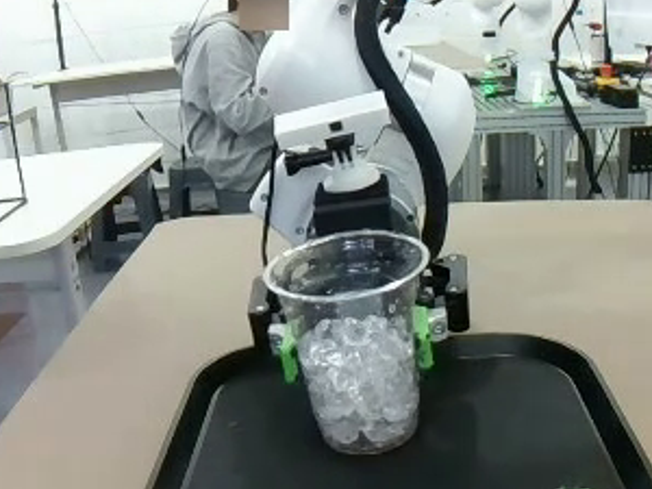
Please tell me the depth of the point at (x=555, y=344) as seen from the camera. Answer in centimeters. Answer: I'd estimate 51.9 cm.
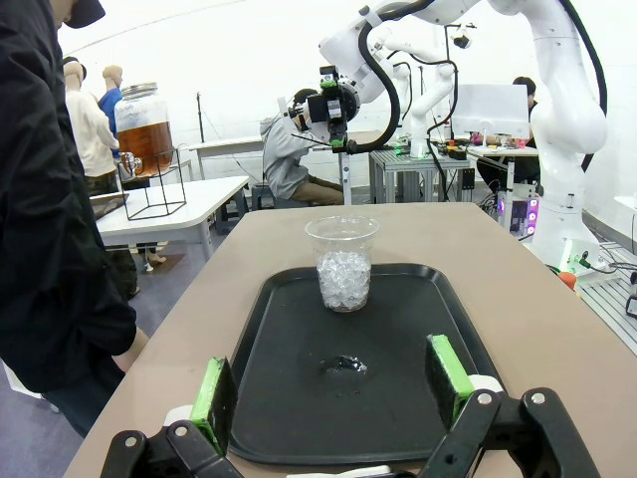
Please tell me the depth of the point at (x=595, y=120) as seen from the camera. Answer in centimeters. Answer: I'd estimate 53.8 cm.
